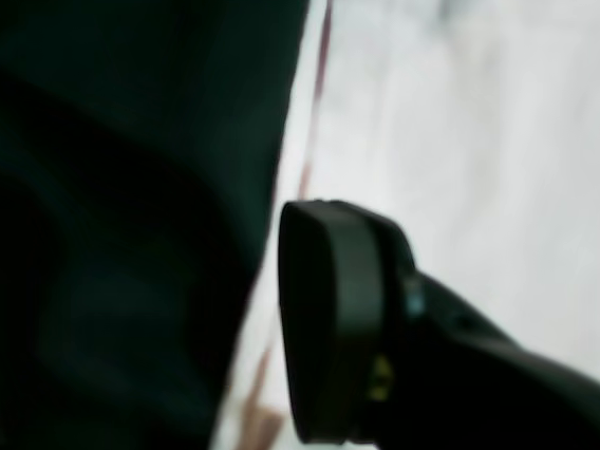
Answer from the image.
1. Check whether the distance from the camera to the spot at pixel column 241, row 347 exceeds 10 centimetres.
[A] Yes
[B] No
[A] Yes
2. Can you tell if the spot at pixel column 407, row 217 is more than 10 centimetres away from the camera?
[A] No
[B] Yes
[B] Yes
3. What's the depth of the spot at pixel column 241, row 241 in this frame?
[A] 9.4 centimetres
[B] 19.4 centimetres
[B] 19.4 centimetres
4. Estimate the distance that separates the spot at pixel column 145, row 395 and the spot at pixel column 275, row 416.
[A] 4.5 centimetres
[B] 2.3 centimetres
[A] 4.5 centimetres
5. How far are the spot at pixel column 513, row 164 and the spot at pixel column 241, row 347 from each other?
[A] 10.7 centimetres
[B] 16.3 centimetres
[A] 10.7 centimetres
